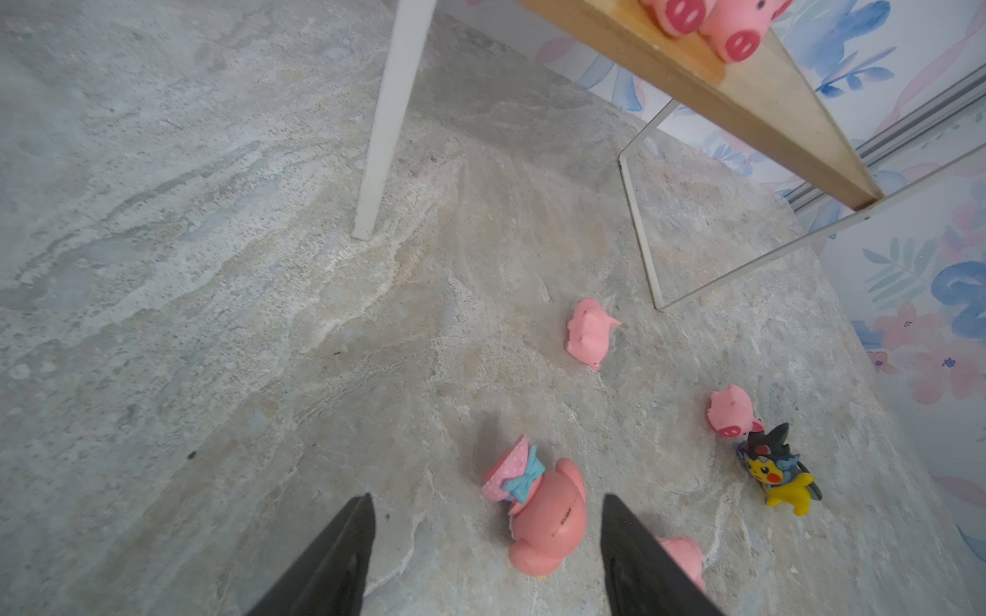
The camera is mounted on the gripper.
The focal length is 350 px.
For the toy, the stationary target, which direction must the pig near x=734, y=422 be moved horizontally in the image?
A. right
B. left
B

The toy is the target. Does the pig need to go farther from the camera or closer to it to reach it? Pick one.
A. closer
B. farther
A

